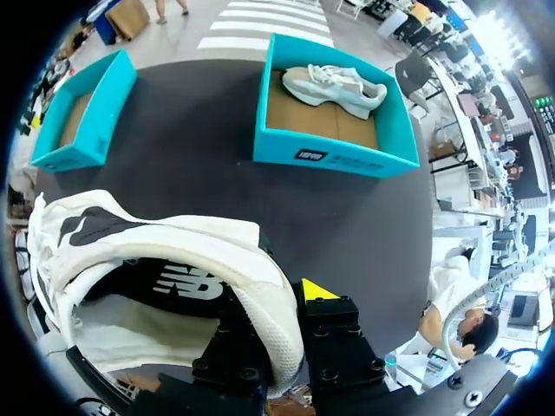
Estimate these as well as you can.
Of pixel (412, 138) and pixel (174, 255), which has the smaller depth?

pixel (174, 255)

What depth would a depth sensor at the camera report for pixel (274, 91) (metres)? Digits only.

0.395

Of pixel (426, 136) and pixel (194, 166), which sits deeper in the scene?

pixel (426, 136)

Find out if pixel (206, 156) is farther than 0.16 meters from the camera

yes

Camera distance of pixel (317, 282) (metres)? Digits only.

0.408

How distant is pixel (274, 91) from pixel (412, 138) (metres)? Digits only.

0.373

